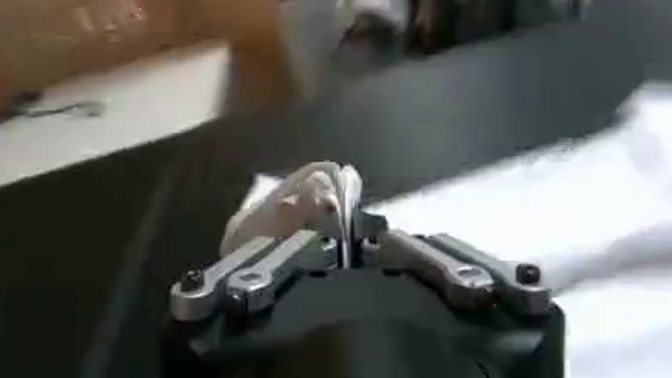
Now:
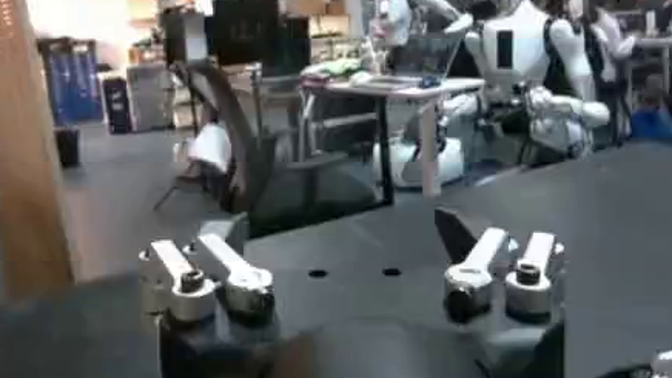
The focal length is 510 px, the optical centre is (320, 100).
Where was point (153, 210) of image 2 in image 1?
[329, 60]
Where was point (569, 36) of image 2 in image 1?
out of view
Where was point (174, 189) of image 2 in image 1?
[345, 40]
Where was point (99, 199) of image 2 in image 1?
hidden
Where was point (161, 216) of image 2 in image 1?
[337, 65]
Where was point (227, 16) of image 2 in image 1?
out of view
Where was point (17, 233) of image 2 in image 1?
[249, 71]
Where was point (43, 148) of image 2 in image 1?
out of view
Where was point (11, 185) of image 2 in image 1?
[236, 29]
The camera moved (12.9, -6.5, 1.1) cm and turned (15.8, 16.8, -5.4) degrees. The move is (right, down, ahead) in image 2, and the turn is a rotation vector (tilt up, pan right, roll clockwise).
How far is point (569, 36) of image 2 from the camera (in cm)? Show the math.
Same point in image 1: out of view, so can't triangulate
Depth by eye ≈ 197.9 cm
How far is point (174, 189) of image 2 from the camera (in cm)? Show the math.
Same point in image 1: (345, 40)
Lens distortion: small
Without the rotation = (345, 40) rotated by (-15.8, -16.8, 5.4) degrees = (191, 178)
Parallax in x = 191 - 174 = 17 px
Pixels from centre = 191 - 320 = -129 px
Depth = (focal length · move right - pixels from centre · move ahead) / parallax = (510 · 12.9 - (-129) · 1.1) / 17 = (6579 - (-141.9)) / 17 = 6720.9 / 17 = 395.3 cm
